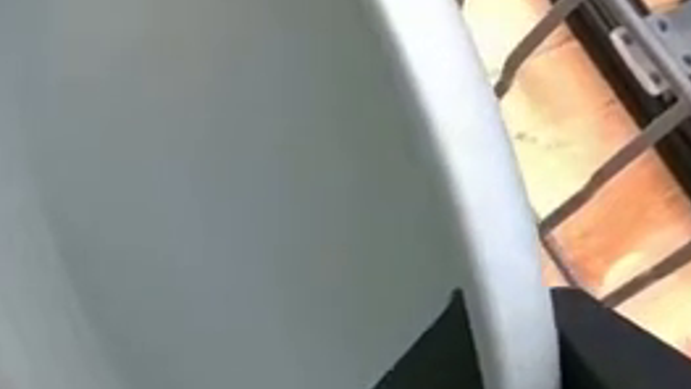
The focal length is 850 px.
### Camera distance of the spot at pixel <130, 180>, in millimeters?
172 mm.

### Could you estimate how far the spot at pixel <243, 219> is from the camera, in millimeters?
151 mm.

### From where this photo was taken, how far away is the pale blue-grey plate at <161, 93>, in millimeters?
158 mm.

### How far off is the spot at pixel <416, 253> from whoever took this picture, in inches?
4.6 in.

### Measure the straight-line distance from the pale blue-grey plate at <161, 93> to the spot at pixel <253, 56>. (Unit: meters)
0.028 m.

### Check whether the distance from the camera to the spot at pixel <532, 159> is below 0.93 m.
Yes.

